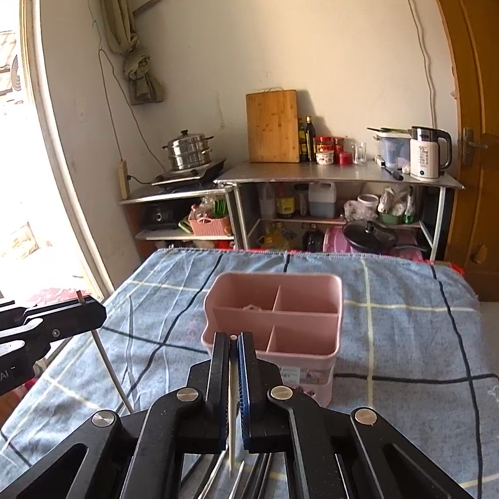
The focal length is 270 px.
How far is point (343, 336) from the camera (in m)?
0.380
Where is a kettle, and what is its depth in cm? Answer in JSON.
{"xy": [425, 163], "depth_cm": 85.1}
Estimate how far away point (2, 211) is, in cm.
244.0
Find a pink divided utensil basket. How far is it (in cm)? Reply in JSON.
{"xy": [291, 314], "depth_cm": 28.1}
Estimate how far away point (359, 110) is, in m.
1.179
